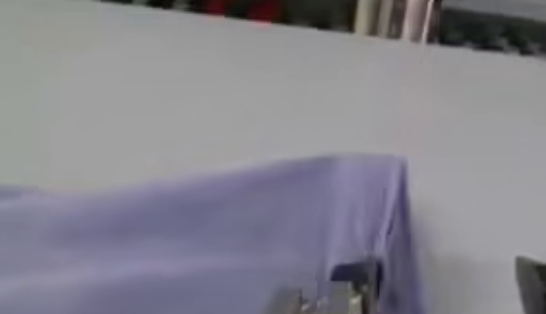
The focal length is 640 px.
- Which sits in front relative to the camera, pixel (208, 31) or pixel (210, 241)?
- pixel (210, 241)
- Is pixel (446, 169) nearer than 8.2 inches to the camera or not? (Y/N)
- N
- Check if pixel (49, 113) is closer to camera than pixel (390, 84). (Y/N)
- Y
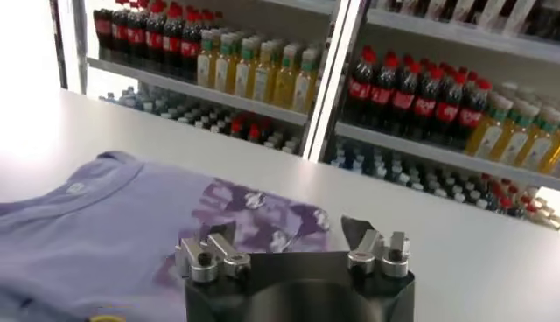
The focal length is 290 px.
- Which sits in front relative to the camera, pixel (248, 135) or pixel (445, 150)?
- pixel (445, 150)
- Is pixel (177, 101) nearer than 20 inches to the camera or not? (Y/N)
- N
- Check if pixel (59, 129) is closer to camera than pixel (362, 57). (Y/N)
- Y
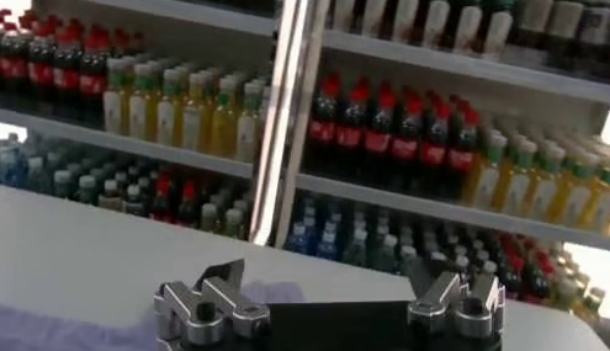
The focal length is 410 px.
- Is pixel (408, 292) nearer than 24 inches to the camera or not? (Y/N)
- Y
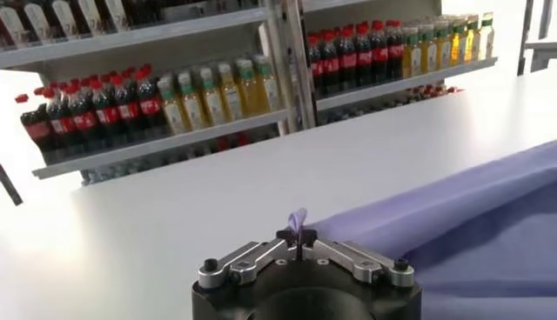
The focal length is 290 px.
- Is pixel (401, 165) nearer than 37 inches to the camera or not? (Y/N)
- Y
